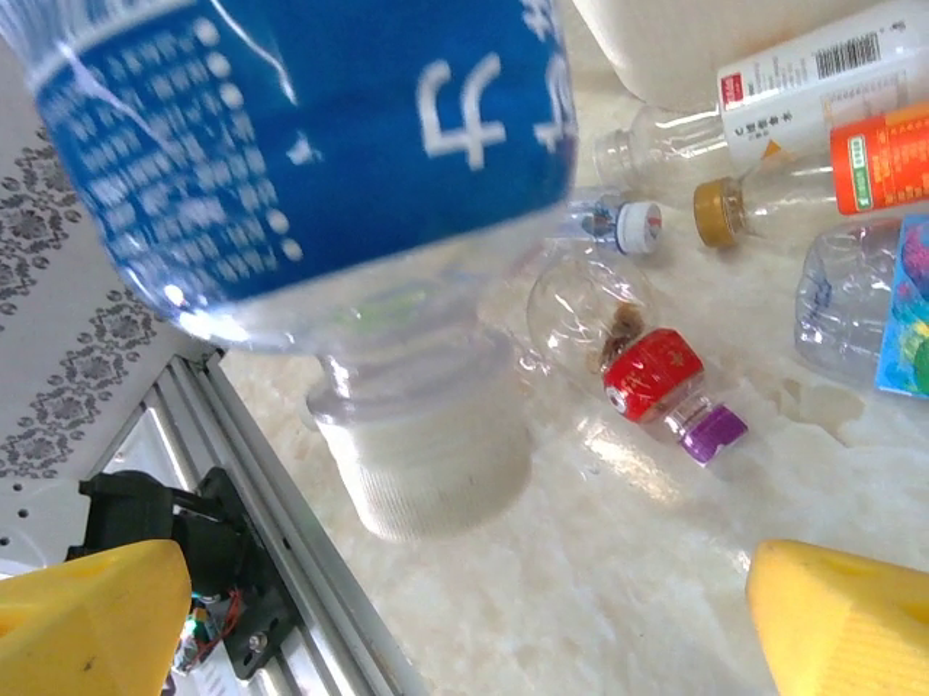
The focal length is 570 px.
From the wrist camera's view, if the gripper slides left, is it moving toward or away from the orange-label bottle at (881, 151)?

away from

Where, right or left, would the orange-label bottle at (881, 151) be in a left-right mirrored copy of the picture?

left

